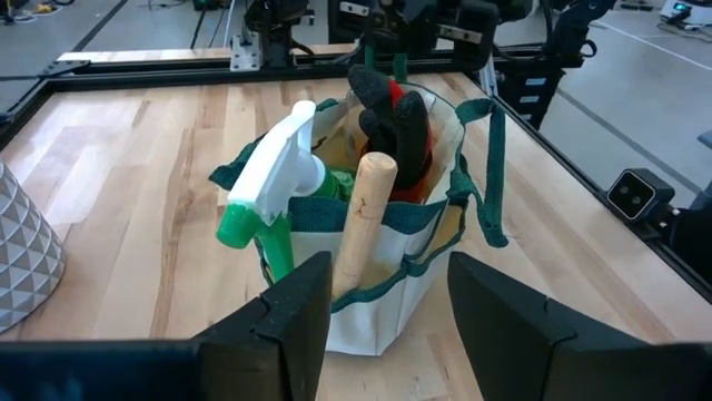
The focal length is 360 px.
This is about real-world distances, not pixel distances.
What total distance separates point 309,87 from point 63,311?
1.563 ft

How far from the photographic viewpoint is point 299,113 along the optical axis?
19.6 centimetres

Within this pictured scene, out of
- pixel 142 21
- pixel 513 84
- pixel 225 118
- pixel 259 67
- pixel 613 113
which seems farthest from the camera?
pixel 142 21

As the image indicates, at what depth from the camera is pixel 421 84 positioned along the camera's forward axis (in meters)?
0.672

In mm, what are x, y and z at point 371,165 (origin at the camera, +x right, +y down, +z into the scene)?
(5, -17, 162)

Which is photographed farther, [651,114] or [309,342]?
[651,114]

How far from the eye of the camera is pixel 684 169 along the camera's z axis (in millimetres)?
2053

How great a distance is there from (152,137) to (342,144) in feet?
1.102

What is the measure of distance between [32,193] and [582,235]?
2.027ft

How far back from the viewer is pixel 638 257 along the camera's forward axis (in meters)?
0.374

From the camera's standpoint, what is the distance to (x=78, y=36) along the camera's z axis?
2.993 metres

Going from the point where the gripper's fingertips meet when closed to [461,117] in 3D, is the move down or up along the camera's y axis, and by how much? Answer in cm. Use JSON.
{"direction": "up", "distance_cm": 8.3}

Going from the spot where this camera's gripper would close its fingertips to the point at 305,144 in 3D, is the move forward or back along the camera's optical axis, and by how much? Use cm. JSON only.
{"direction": "forward", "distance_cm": 8.0}

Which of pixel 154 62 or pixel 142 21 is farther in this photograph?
pixel 142 21

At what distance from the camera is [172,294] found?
1.041 ft

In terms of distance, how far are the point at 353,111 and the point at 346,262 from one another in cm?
15.3

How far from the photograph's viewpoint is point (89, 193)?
0.409 m

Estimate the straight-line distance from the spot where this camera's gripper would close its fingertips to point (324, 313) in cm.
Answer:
2.7

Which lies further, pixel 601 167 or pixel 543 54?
pixel 601 167

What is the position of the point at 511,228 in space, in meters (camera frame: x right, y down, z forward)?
(0.168, 0.028, 0.397)

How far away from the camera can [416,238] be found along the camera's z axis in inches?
8.06

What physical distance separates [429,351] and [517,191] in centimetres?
25.1

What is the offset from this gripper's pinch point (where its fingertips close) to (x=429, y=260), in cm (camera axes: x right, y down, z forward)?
(3.4, 1.6, 11.4)

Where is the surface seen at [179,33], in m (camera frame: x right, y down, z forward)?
(-1.590, -1.502, 3.161)

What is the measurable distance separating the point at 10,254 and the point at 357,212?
27.7 centimetres

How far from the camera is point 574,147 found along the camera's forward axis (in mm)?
2170

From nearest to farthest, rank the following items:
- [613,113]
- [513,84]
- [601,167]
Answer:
1. [513,84]
2. [601,167]
3. [613,113]
